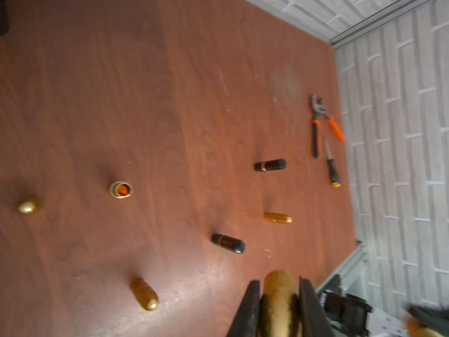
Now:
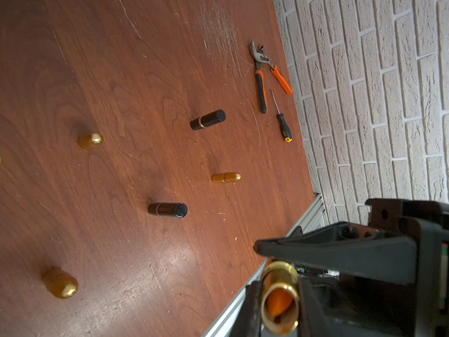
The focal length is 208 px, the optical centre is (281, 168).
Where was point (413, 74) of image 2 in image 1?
out of view
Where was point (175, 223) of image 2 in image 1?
[229, 254]
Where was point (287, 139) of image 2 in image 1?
[335, 184]
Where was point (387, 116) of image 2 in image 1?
[446, 175]
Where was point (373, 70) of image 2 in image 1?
[433, 127]
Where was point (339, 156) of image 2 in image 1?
[388, 207]
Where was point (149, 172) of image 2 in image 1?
[217, 205]
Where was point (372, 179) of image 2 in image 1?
[423, 238]
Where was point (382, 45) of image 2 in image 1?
[444, 104]
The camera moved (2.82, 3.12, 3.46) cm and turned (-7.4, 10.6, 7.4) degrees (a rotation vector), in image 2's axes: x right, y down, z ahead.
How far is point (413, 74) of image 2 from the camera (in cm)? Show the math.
In image 1: out of view, so can't triangulate
Estimated depth: about 59.0 cm
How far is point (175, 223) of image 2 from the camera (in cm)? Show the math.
In image 1: (229, 254)
Lens distortion: small, but non-square pixels can throw off triangulation
Estimated depth: about 36.6 cm
